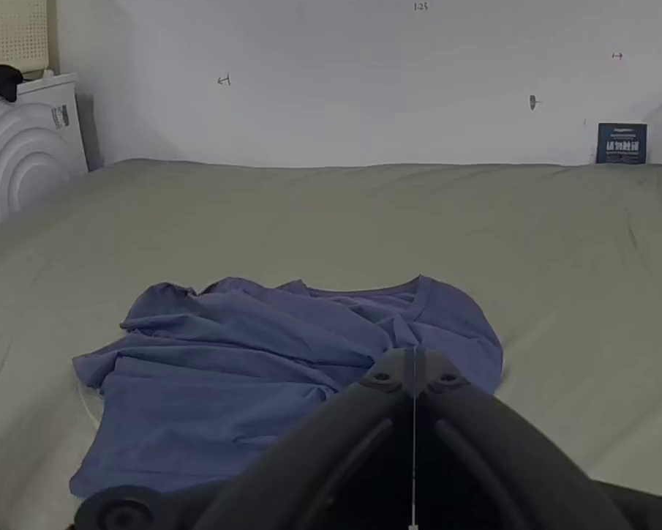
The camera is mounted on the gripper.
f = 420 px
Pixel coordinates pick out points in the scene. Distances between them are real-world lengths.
> Please determine how far apart the spot at (233, 361) and the spot at (345, 376) are.
12.9 centimetres
> In this picture, how far from the camera is the spot at (640, 416)?
33.2 centimetres
> Find which of the spot at (233, 361) and the spot at (490, 271) lies farther from the camera.
the spot at (490, 271)
> What is the Euclidean distance between the spot at (91, 215) and the spot at (92, 58)?
81.4 centimetres
> How far into the scene is the spot at (345, 376), counting from the camera?
42.8 centimetres
> camera to the spot at (92, 58) distance pls
132.8 centimetres
> What is the distance between the camera and the spot at (91, 215)?
94.8 centimetres
